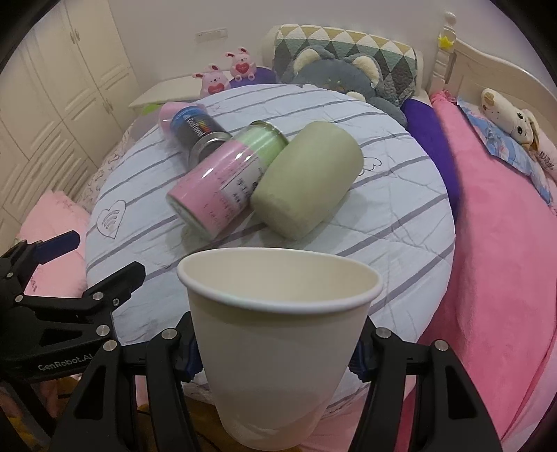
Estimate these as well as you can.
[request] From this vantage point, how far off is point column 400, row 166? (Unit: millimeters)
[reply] 246 mm
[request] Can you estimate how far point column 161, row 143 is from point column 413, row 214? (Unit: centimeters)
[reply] 40.2 cm
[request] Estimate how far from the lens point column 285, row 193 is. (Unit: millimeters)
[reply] 166 mm
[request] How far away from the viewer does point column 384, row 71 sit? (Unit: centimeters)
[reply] 60.9 cm
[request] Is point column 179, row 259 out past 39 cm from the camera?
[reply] no
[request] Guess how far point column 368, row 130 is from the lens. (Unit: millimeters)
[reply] 287 mm
